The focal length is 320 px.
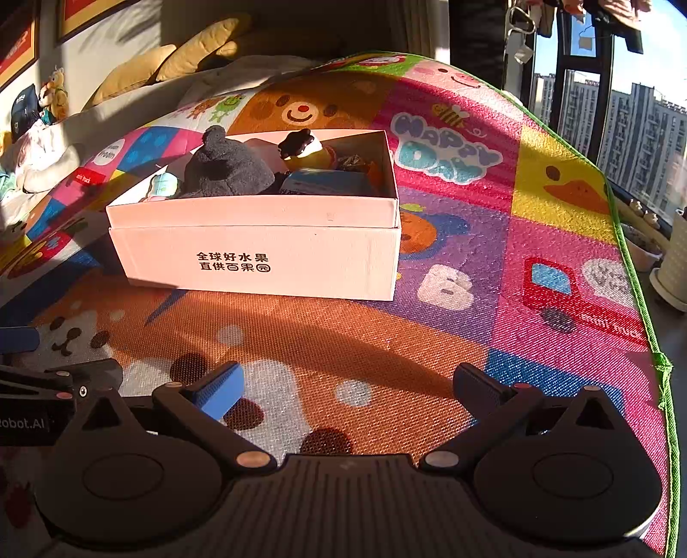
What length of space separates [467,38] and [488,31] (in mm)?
87

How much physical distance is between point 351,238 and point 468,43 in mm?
1007

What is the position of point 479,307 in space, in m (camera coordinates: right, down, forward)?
(0.085, 0.012, 0.196)

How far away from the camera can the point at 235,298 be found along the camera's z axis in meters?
0.200

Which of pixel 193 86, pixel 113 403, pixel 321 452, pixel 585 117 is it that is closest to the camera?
pixel 113 403

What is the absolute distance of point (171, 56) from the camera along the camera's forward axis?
2.676 ft

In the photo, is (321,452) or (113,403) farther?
(321,452)

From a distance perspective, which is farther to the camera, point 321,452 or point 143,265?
point 143,265

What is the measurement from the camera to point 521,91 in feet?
8.789

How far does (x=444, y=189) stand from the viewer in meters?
0.337

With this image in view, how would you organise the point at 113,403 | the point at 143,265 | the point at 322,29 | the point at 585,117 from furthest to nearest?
the point at 585,117
the point at 322,29
the point at 143,265
the point at 113,403

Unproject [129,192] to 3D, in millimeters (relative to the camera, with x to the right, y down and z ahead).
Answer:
(-162, -73, 191)

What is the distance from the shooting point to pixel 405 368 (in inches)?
6.30

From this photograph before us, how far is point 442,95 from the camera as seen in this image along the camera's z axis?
15.14 inches

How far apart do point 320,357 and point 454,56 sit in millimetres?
1025

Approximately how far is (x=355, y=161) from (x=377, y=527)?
0.979 ft

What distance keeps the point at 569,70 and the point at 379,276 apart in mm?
3237

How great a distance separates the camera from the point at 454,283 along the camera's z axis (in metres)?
0.217

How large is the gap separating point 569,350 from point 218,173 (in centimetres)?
25.9

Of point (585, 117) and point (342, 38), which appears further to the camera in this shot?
point (585, 117)

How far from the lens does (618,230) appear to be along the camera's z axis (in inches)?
10.57

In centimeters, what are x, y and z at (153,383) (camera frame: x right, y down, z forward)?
(-10.5, 5.1, 14.6)

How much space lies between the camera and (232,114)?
0.401 meters
